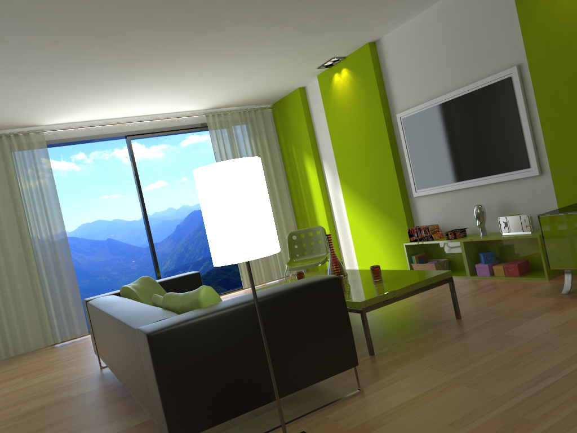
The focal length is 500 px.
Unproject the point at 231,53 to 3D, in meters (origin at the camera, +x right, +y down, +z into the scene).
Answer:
(-0.56, -1.62, 4.97)

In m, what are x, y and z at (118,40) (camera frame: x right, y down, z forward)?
(-1.38, -1.43, 4.05)

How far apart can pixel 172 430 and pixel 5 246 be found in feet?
15.4

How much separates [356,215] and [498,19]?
2848 mm

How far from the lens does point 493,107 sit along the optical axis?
444 cm

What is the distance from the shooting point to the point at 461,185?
4.92 metres

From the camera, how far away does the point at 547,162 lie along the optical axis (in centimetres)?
413

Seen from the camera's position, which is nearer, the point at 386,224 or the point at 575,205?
the point at 575,205

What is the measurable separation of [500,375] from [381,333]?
1.20 metres

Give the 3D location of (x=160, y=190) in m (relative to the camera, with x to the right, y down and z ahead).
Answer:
(-3.30, -0.68, 12.93)

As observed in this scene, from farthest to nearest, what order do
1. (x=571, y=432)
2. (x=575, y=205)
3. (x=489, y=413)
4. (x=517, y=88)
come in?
(x=517, y=88) → (x=575, y=205) → (x=489, y=413) → (x=571, y=432)

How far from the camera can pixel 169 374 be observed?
2113 millimetres

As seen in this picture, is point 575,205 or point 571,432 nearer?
point 571,432

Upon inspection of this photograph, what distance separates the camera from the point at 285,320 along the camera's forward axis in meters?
2.39

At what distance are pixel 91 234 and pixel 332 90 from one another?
323 inches

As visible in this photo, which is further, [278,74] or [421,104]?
[278,74]

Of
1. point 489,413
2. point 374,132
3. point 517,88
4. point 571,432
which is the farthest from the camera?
point 374,132

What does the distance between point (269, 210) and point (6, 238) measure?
496 centimetres

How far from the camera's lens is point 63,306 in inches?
239

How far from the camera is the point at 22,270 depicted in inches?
231

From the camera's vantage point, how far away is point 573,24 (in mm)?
3651

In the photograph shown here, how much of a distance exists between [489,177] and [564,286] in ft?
4.45

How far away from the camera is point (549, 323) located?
302 cm
